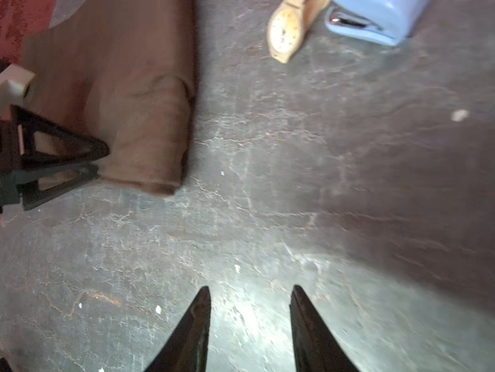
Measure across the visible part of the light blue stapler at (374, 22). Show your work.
Actual size: about 6.0 cm
Edges: (325, 22), (415, 22)
Apparent size = 415 - 325 = 90 px
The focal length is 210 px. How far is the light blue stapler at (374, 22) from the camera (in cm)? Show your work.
Distance = focal length * actual size / apparent size = 210 * 6.0 / 90 = 14.0 cm
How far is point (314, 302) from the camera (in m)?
0.150
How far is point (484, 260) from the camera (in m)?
0.115
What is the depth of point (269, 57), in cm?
18.9
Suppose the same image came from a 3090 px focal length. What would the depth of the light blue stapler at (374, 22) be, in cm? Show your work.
Distance = focal length * actual size / apparent size = 3090 * 6.0 / 90 = 206.0 cm
